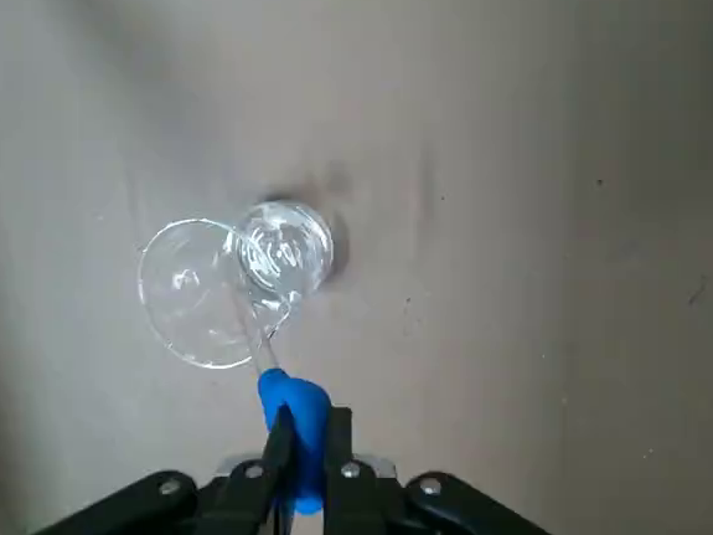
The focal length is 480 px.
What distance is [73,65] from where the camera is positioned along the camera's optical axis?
15.45 inches

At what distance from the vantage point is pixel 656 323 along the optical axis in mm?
338

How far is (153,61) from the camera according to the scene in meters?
0.375

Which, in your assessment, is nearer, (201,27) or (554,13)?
(554,13)

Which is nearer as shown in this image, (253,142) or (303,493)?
(303,493)

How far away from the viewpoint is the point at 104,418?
1.594ft

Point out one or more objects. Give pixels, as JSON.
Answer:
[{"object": "short glass beaker", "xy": [222, 278]}]

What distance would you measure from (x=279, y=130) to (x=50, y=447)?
437 mm

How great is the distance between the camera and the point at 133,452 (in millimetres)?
488

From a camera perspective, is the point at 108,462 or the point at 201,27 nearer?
the point at 201,27

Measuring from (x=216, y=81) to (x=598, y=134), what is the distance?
10.95 inches

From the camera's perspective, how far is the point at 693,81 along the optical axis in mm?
297

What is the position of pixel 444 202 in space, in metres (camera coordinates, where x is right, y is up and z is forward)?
(0.064, 0.047, 0.351)

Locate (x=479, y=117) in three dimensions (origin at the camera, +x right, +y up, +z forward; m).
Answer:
(0.084, 0.103, 0.331)

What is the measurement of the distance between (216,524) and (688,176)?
34.5 cm

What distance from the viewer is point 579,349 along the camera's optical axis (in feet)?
1.165

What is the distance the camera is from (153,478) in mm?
103

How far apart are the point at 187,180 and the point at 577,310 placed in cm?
32.0
